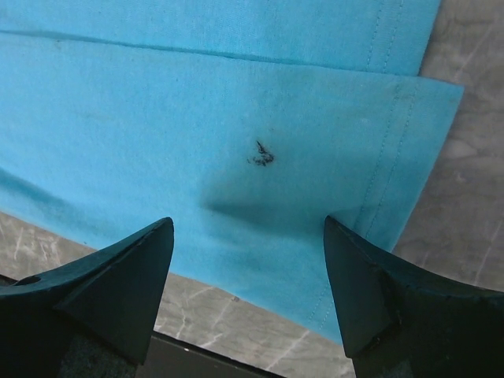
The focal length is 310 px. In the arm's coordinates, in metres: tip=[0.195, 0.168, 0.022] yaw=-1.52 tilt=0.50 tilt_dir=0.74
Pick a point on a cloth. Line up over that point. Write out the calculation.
Cloth: at (123, 137)
Going straight down, the gripper lands at: (254, 215)
Offset right in the image ≈ -0.073 m
Offset up in the image ≈ 0.034 m
Image right, in the arm's axes = (cos(yaw), sin(yaw)) = (cos(-1.52), sin(-1.52)) = (0.051, -0.999)
Image up, in the arm's axes = (-sin(yaw), cos(yaw)) = (0.999, 0.051)
Move = offset right · image right + offset up · image up = -0.073 · (0.051, -0.999) + 0.034 · (0.999, 0.051) = (0.030, 0.075) m
Target = tip + move = (0.195, 0.168) + (0.030, 0.075) = (0.225, 0.243) m
Distance to move = √(0.030² + 0.075²) = 0.081 m
Lined up to begin with (within 0.02 m)? 0.081 ≥ 0.02, so no
